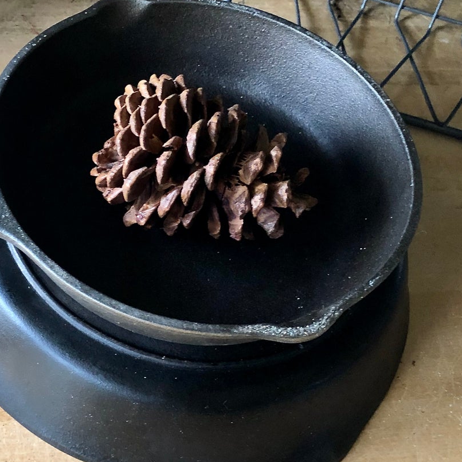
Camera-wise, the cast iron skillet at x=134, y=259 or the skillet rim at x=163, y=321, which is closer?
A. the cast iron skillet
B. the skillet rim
B.
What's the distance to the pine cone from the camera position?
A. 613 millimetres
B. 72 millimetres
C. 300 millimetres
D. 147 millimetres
A.
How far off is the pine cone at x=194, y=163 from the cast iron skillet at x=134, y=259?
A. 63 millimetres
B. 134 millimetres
A.
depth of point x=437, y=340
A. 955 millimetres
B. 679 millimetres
B.
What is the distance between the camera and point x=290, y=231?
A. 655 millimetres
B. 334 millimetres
A.
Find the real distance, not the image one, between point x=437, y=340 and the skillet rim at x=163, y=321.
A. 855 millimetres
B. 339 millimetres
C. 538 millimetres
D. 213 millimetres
D.
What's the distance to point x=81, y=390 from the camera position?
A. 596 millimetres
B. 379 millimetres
A.
